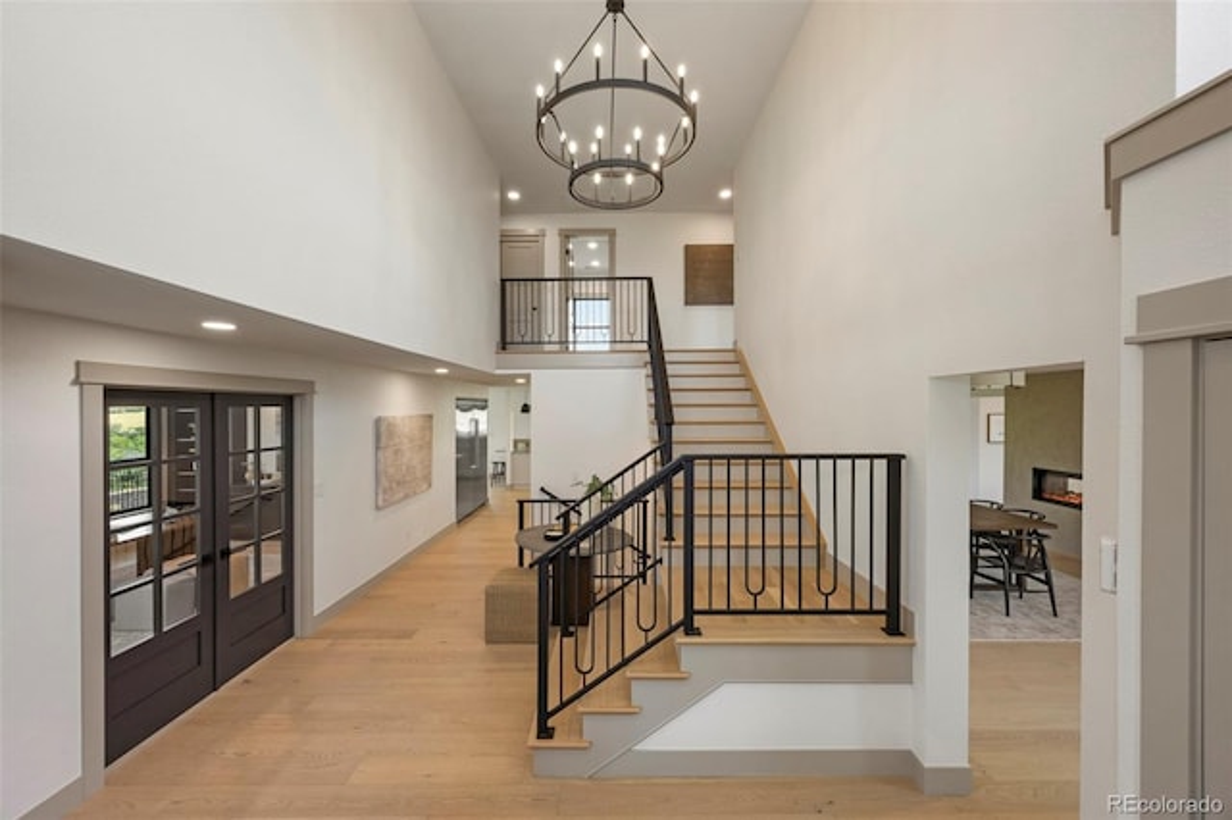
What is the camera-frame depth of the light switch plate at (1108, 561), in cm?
162.3
